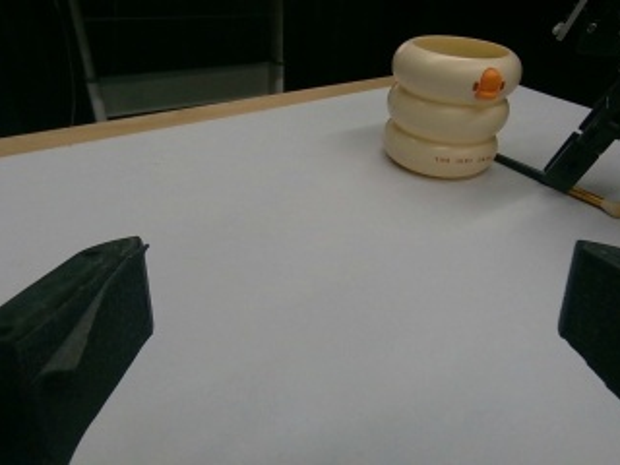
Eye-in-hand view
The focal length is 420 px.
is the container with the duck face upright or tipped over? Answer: upright
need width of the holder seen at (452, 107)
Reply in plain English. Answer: The holder seen at (452, 107): about 9 cm.
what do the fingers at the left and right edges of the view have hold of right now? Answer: Nothing, the two fingers are apart with only bare tabletop visible between them.
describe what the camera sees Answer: A cream ringed container with an orange duck bill sits toward the far right of a white tabletop, with a thin brush-like stick and a black gripper-like arm beside it and dark gripper fingers at the near edges.
